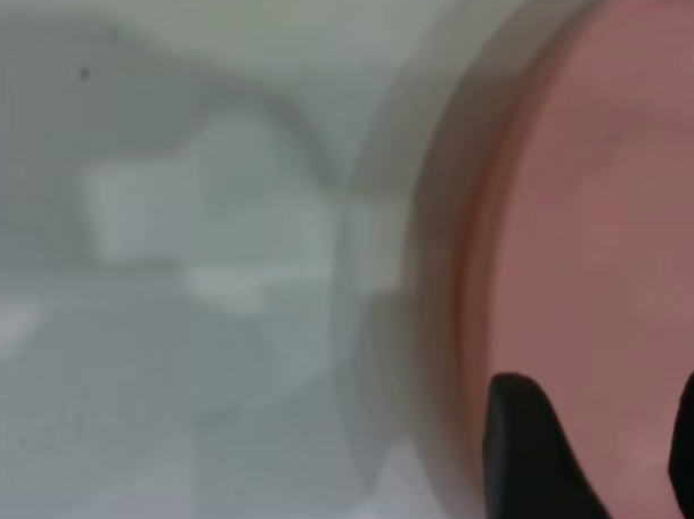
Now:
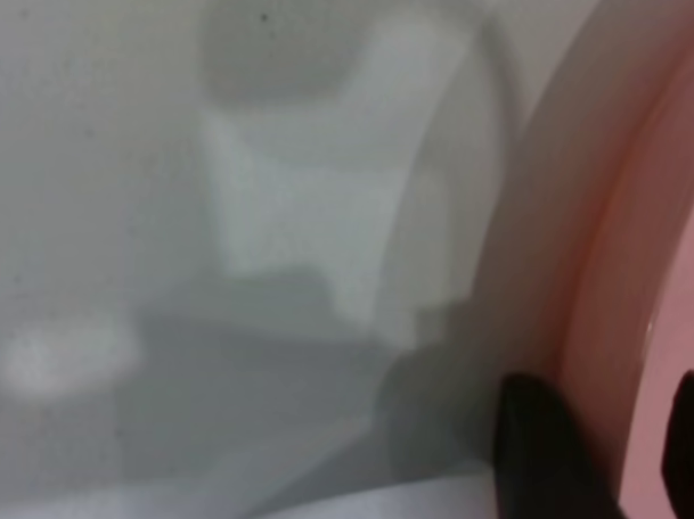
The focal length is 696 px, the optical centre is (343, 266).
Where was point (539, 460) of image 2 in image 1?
on the gripper
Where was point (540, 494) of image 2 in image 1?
on the gripper
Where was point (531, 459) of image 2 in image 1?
on the gripper
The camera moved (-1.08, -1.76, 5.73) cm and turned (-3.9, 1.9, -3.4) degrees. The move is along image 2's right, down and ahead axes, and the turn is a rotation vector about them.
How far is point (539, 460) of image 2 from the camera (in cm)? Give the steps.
Same point in image 1: it moves with the camera, so can't triangulate
Depth by eye ≈ 9.9 cm
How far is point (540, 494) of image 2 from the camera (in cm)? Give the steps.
Same point in image 1: it moves with the camera, so can't triangulate
Depth by eye ≈ 9.2 cm
